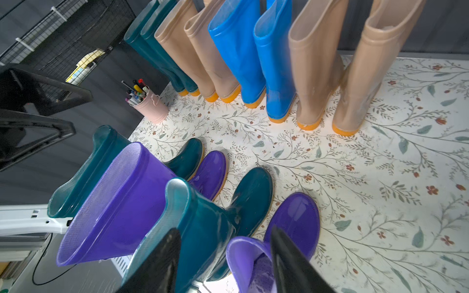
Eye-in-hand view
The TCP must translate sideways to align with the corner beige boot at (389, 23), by 7.3 in to the right.
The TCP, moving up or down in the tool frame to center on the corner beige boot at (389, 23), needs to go 4.7 in up.
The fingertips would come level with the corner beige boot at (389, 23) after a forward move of 6.5 in.
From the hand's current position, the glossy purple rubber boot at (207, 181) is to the left.
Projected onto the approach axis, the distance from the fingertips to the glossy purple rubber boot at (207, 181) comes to 11.6 in.
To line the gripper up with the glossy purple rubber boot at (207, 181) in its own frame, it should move 2.2 in to the left and 7.7 in down.
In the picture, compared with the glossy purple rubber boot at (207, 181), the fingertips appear lower.
